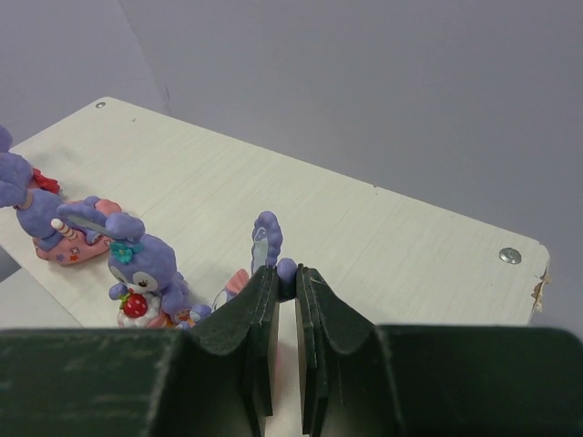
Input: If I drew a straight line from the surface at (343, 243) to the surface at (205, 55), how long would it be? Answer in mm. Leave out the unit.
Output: 551
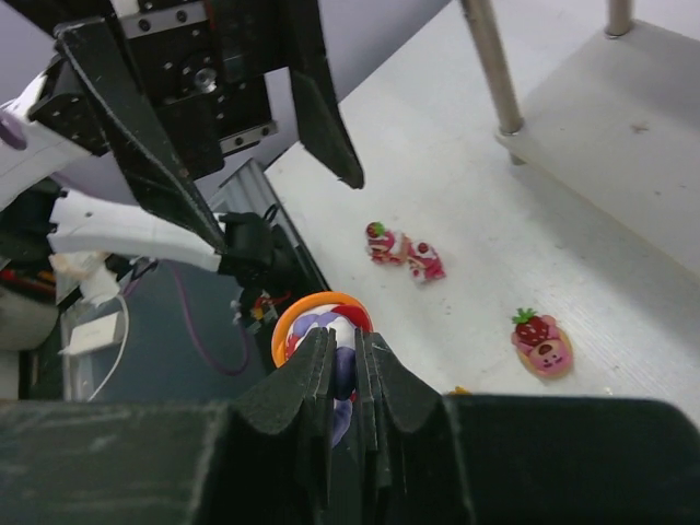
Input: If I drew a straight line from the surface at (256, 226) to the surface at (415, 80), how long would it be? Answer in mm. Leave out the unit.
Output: 368
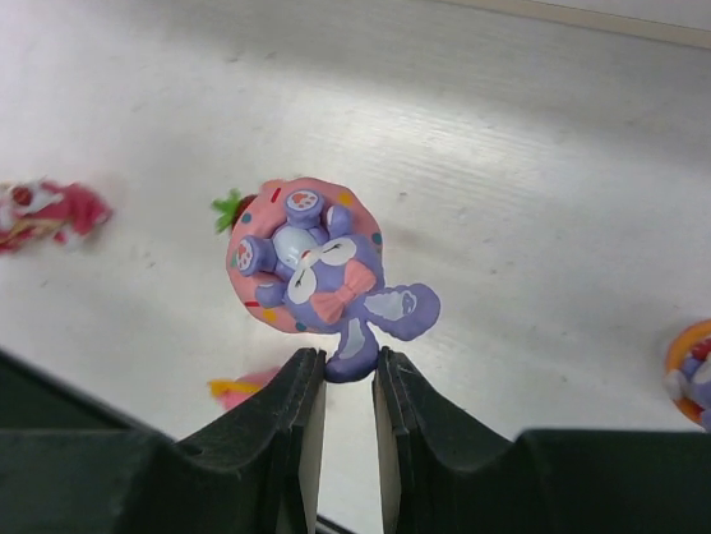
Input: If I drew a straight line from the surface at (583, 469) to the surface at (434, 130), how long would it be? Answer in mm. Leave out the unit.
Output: 276
